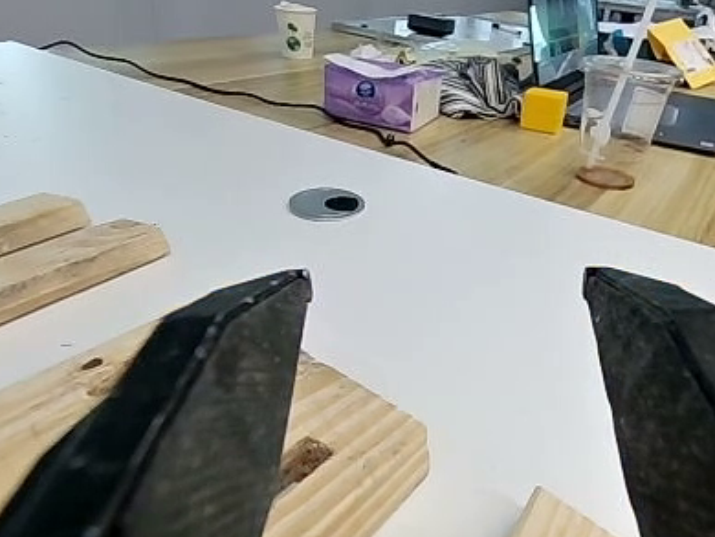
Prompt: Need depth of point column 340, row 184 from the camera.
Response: That's 48.3cm.

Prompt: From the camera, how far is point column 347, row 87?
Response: Close to 70.3cm.

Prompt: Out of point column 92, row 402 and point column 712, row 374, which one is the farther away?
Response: Point column 92, row 402 is further.

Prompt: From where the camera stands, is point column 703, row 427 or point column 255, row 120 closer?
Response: Going with point column 703, row 427.

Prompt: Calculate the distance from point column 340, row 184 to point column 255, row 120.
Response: Somewhere around 20.1cm.

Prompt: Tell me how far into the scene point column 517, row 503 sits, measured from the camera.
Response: The camera is 20.7cm from point column 517, row 503.

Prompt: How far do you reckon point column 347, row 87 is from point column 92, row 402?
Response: approx 56.1cm

